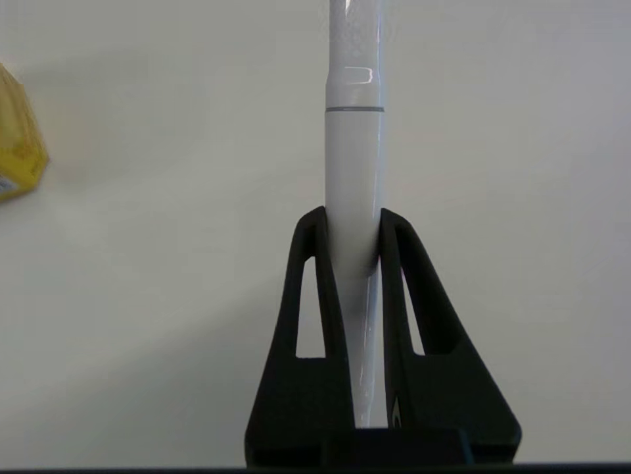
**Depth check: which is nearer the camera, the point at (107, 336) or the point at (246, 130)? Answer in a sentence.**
The nearer one is the point at (107, 336).

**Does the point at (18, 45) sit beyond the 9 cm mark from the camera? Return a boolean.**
true

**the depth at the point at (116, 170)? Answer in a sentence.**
The point at (116, 170) sits about 21.9 cm away.

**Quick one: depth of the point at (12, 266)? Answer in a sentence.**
The point at (12, 266) sits about 20.1 cm away.

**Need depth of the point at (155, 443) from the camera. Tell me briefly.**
20.0 cm from the camera.

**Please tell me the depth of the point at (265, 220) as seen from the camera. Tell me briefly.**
Estimated at 23.0 cm.

